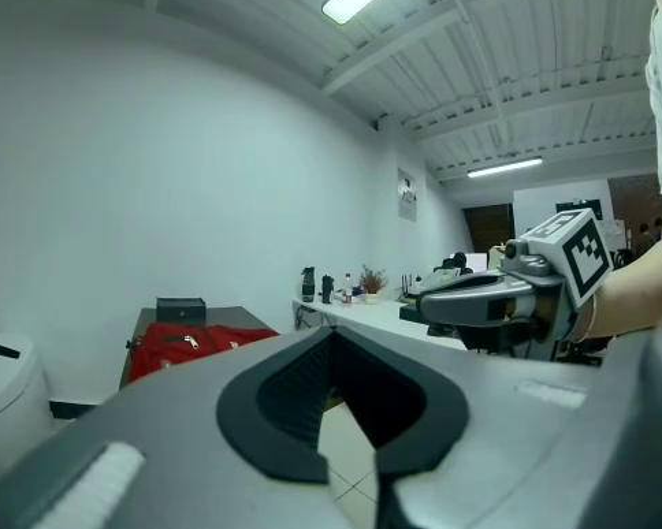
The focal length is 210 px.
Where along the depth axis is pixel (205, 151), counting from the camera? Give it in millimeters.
1006 mm.
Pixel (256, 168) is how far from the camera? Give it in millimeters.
1242 mm.
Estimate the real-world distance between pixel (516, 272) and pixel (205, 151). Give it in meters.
1.437 m.
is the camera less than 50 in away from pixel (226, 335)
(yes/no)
Yes.
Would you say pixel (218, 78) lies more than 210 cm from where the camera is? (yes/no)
No.
